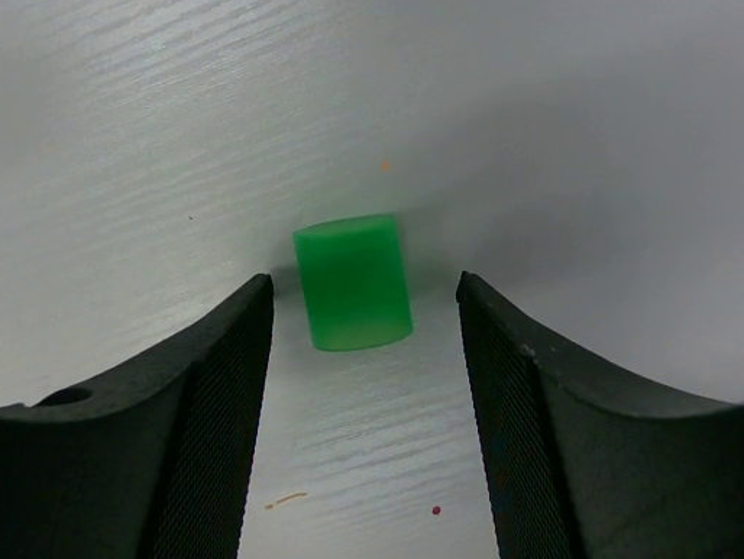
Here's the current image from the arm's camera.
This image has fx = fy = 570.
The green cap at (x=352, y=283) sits 0.4 in from the gripper's fingertips.
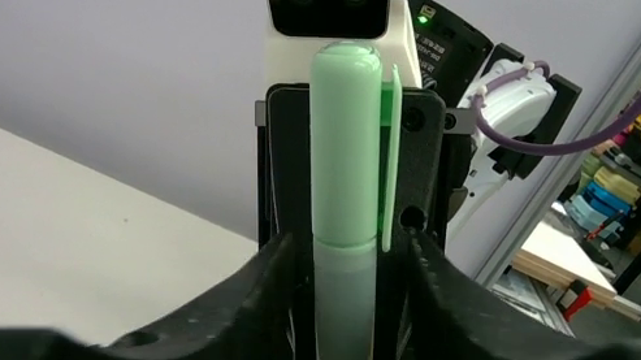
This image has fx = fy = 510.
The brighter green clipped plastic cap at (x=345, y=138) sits 2.1 in from the gripper's fingertips.
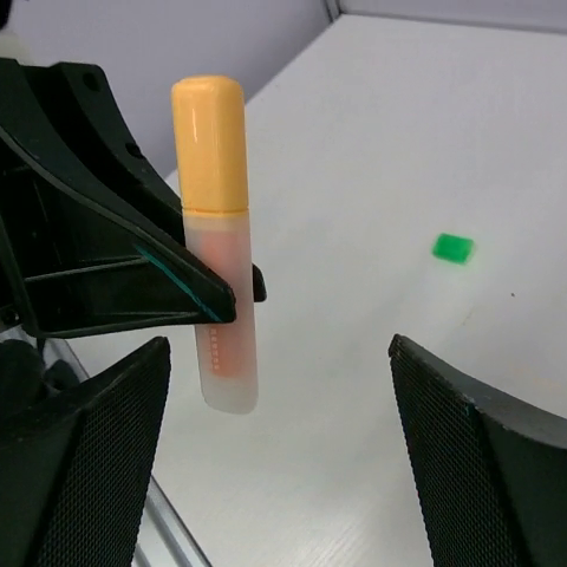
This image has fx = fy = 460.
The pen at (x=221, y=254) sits 1.4 in from the gripper's fingertips.
